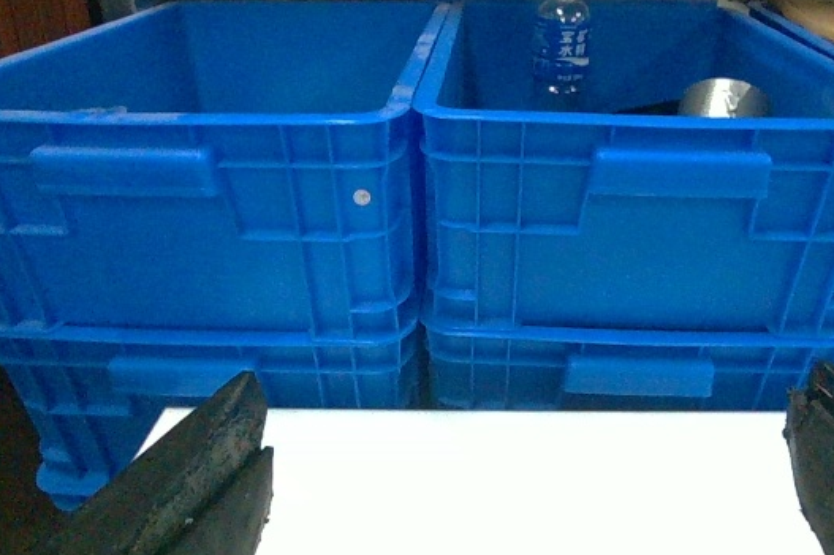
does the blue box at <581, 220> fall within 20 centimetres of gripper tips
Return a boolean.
False
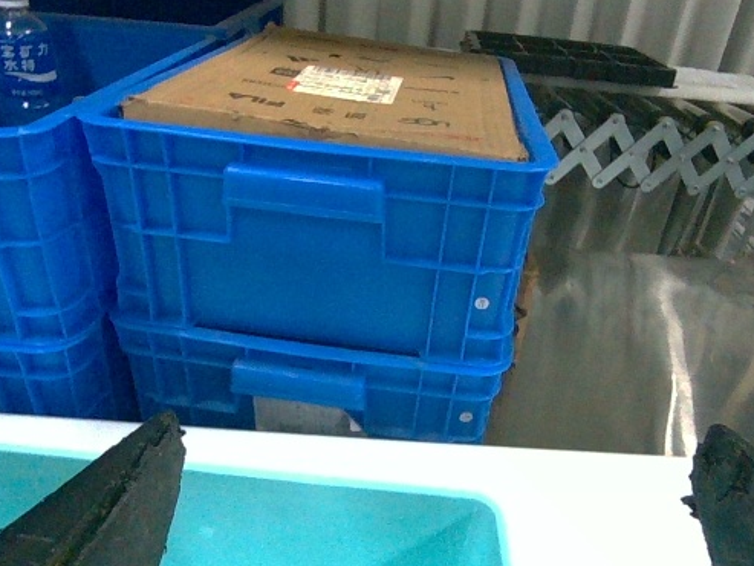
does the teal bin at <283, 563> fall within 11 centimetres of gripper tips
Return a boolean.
False
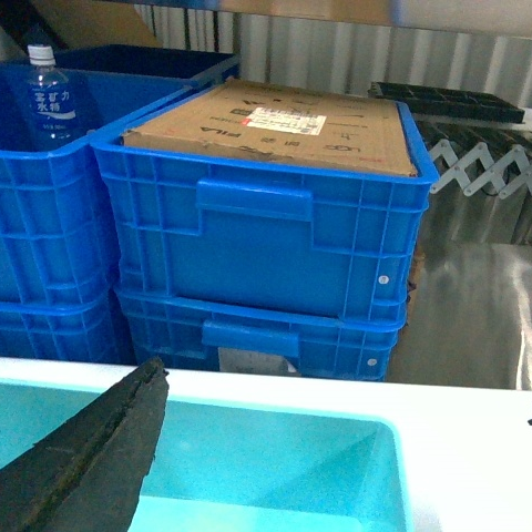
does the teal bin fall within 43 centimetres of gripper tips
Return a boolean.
True
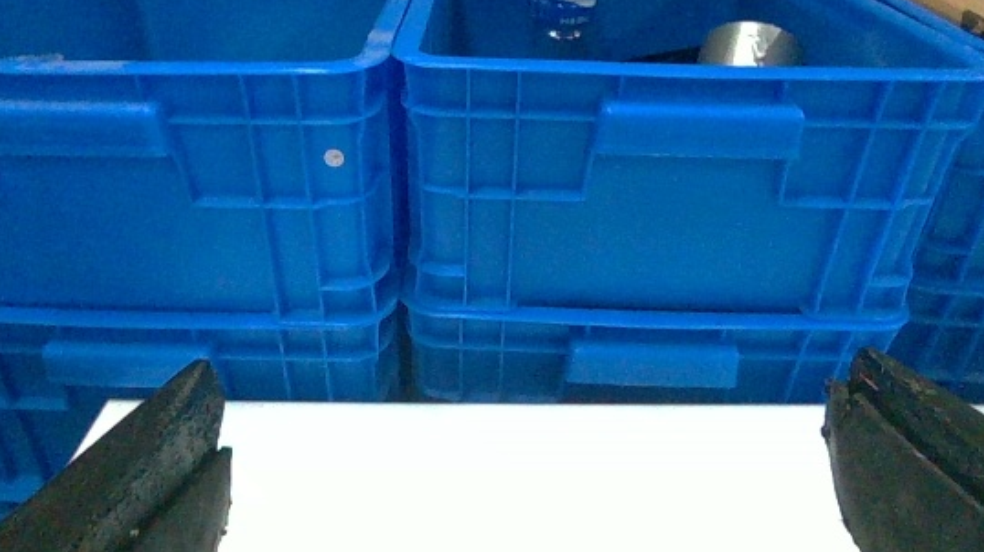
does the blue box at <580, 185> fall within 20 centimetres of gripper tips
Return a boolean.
False
